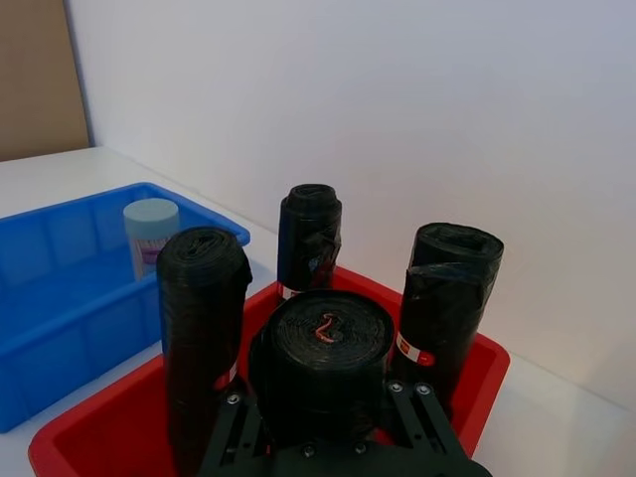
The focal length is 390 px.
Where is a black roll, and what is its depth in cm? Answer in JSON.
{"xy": [204, 273], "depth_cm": 16.5}
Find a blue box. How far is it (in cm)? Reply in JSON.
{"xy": [78, 315], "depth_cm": 26.1}
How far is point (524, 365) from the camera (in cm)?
36.0
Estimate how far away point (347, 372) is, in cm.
12.1
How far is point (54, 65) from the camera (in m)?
0.643
